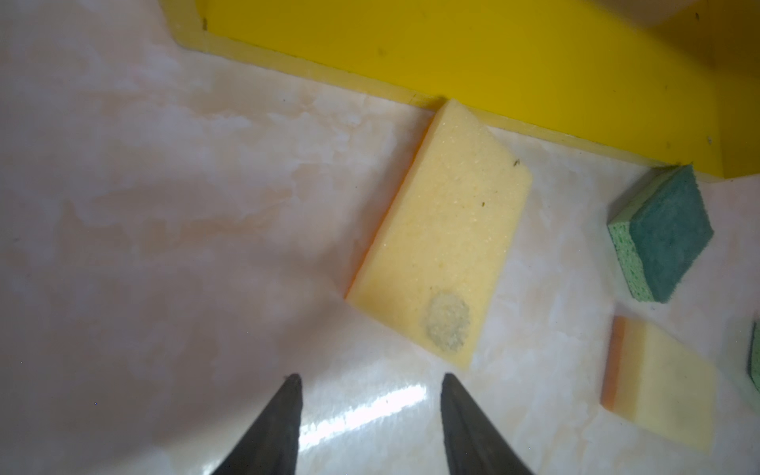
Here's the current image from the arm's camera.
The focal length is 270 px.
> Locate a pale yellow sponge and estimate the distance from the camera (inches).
(x=444, y=238), 5 inches
